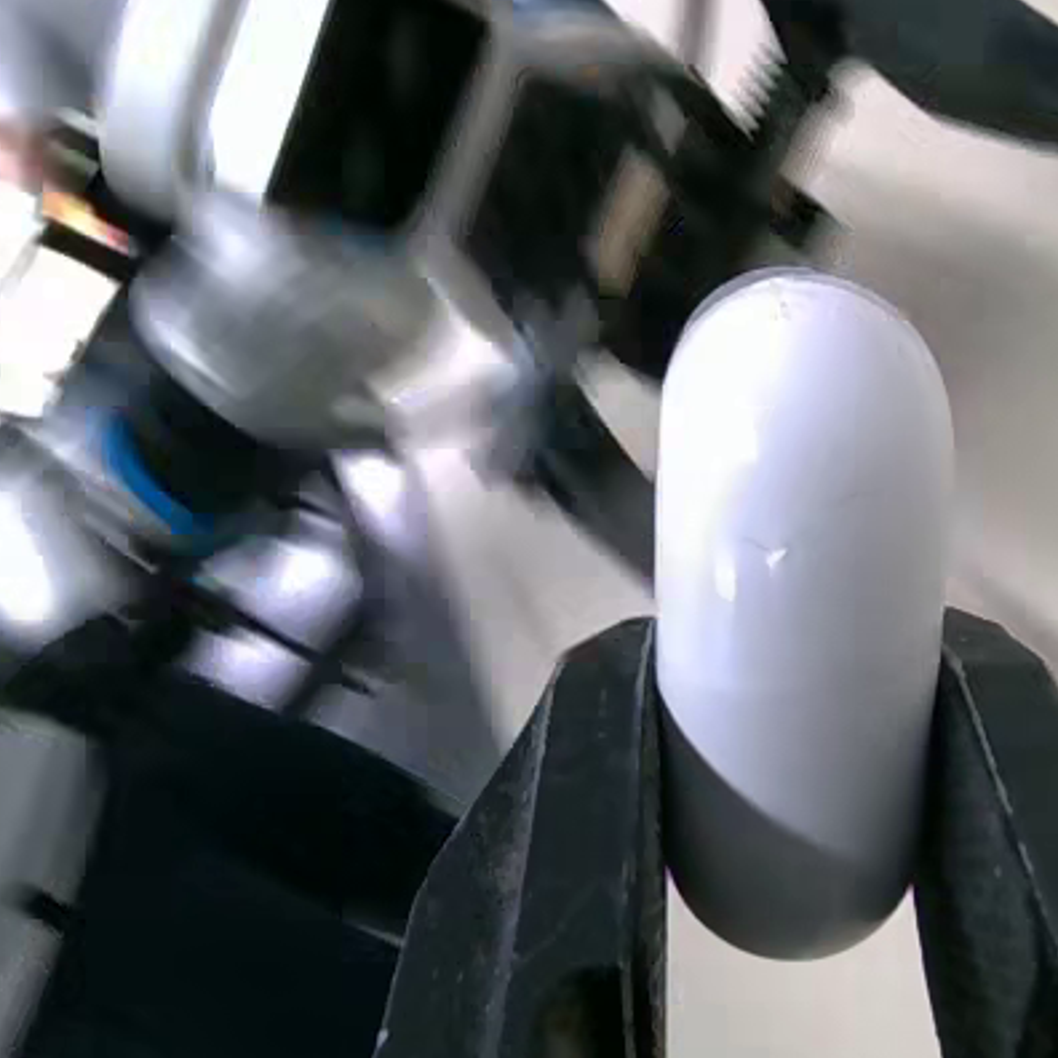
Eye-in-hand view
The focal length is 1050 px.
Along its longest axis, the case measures 0.049 m.
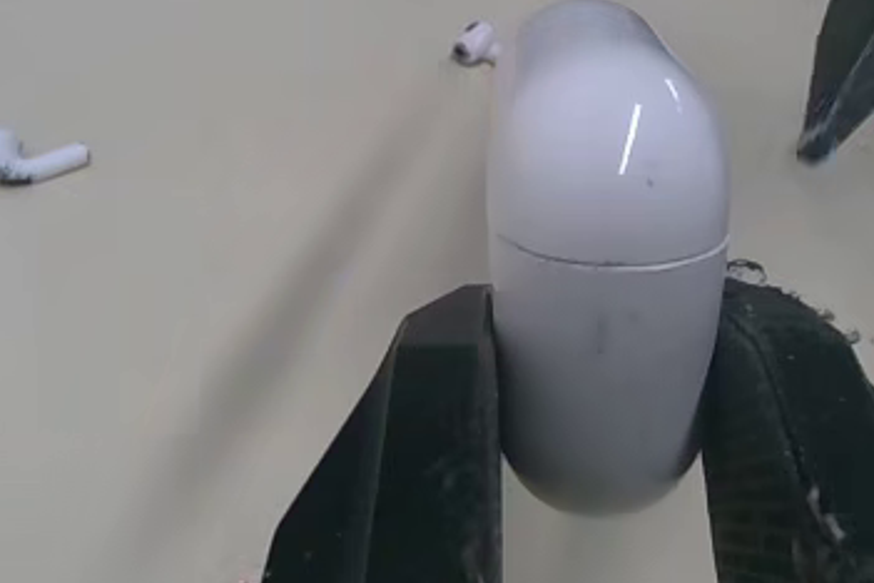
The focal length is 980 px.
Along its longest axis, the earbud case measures 0.048 m.
